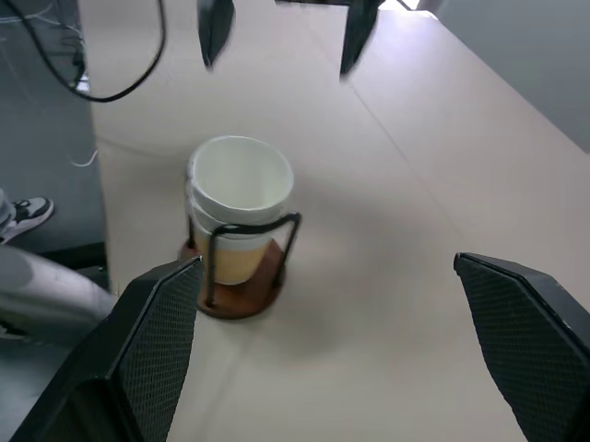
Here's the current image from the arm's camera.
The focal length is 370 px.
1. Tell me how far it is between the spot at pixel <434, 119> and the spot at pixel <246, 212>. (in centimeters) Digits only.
49.5
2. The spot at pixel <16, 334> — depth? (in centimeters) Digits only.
42.9
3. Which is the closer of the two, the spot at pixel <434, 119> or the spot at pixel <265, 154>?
spot at pixel <265, 154>
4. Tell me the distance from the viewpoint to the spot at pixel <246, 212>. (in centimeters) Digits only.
23.5
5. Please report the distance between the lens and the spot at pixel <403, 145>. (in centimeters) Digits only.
54.3
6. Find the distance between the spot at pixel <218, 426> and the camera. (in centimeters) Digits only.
27.0
